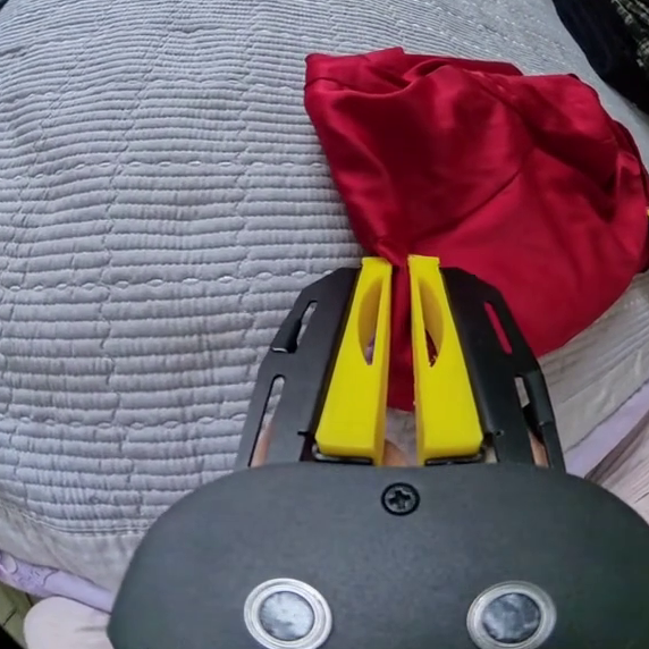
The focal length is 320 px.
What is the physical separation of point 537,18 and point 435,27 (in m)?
0.46

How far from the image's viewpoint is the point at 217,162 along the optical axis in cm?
20.1

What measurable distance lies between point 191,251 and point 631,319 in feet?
1.58

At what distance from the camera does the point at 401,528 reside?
5.0 centimetres

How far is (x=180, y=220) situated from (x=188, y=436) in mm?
129

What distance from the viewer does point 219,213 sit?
0.647 feet

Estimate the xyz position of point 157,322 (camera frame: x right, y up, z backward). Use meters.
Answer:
(-0.100, -0.003, -0.183)

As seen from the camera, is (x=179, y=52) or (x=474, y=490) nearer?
(x=474, y=490)

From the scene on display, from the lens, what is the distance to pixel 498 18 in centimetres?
34.0

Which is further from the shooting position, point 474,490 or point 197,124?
point 197,124

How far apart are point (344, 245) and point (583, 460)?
0.33 m

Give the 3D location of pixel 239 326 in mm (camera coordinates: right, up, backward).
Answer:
(-50, -2, -192)

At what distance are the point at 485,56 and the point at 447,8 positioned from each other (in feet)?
0.39

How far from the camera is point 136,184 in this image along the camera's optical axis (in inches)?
7.36

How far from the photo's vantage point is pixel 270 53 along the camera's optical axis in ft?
0.73

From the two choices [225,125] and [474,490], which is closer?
[474,490]

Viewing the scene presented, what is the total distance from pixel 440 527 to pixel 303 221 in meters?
0.19

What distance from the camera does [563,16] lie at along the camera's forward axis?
0.42 metres

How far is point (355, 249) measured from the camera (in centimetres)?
21.3

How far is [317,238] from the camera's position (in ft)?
0.68

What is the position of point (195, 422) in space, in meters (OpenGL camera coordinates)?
(-0.077, -0.060, -0.186)
